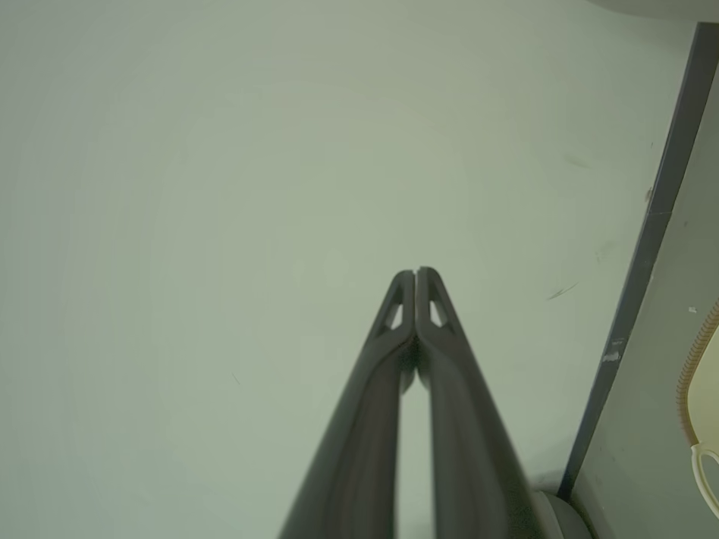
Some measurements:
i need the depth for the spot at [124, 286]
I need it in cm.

Roughly 63.7 cm.

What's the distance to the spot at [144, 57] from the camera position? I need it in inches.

That's 17.3 in.

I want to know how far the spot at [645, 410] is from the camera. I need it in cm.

Maybe 69.0 cm.

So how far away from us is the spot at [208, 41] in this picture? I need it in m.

It's roughly 0.431 m from the lens.

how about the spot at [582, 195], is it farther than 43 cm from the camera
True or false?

True.

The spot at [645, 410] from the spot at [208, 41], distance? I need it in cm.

Estimated: 95.0 cm.

